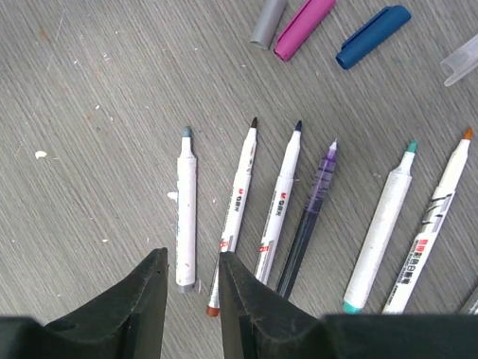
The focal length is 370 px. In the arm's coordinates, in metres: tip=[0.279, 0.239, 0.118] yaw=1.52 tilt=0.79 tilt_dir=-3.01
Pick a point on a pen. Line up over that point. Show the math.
Pen: pixel (443, 195)
Going straight down, the gripper lands at: (221, 224)
Offset right in the image ≈ 0.132 m
Offset up in the image ≈ 0.022 m
Image right, in the arm's axes = (cos(yaw), sin(yaw)) = (cos(1.52), sin(1.52)) = (0.051, 0.999)
Image up, in the arm's axes = (-sin(yaw), cos(yaw)) = (-0.999, 0.051)
Move = offset right × image right + offset up × image up = 0.132 × (0.051, 0.999) + 0.022 × (-0.999, 0.051) = (-0.015, 0.133) m
New position = tip + move = (0.279, 0.239) + (-0.015, 0.133) = (0.264, 0.372) m
Length of the move = √((-0.015)² + 0.133²) = 0.134 m
Lined up already (within 0.02 m)? 0.134 ≥ 0.02, so no
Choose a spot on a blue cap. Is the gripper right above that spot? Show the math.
Blue cap: pixel (390, 17)
Going straight down, the gripper lands at: (221, 224)
Offset right in the image ≈ 0.096 m
Offset up in the image ≈ 0.120 m
Image right, in the arm's axes = (cos(yaw), sin(yaw)) = (cos(1.52), sin(1.52)) = (0.051, 0.999)
Image up, in the arm's axes = (-sin(yaw), cos(yaw)) = (-0.999, 0.051)
Move = offset right × image right + offset up × image up = 0.096 × (0.051, 0.999) + 0.120 × (-0.999, 0.051) = (-0.115, 0.102) m
New position = tip + move = (0.279, 0.239) + (-0.115, 0.102) = (0.164, 0.341) m
Length of the move = √((-0.115)² + 0.102²) = 0.154 m
Lined up (within 0.02 m)? 0.154 ≥ 0.02, so no
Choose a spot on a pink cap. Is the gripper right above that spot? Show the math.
Pink cap: pixel (319, 5)
Going straight down, the gripper lands at: (221, 224)
Offset right in the image ≈ 0.057 m
Offset up in the image ≈ 0.130 m
Image right, in the arm's axes = (cos(yaw), sin(yaw)) = (cos(1.52), sin(1.52)) = (0.051, 0.999)
Image up, in the arm's axes = (-sin(yaw), cos(yaw)) = (-0.999, 0.051)
Move = offset right × image right + offset up × image up = 0.057 × (0.051, 0.999) + 0.130 × (-0.999, 0.051) = (-0.127, 0.064) m
New position = tip + move = (0.279, 0.239) + (-0.127, 0.064) = (0.152, 0.303) m
Length of the move = √((-0.127)² + 0.064²) = 0.142 m
Lined up (within 0.02 m)? 0.142 ≥ 0.02, so no
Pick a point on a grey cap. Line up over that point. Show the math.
Grey cap: pixel (274, 5)
Going straight down, the gripper lands at: (221, 224)
Offset right in the image ≈ 0.033 m
Offset up in the image ≈ 0.134 m
Image right, in the arm's axes = (cos(yaw), sin(yaw)) = (cos(1.52), sin(1.52)) = (0.051, 0.999)
Image up, in the arm's axes = (-sin(yaw), cos(yaw)) = (-0.999, 0.051)
Move = offset right × image right + offset up × image up = 0.033 × (0.051, 0.999) + 0.134 × (-0.999, 0.051) = (-0.132, 0.040) m
New position = tip + move = (0.279, 0.239) + (-0.132, 0.040) = (0.147, 0.279) m
Length of the move = √((-0.132)² + 0.040²) = 0.138 m
Lined up already (within 0.02 m)? 0.138 ≥ 0.02, so no
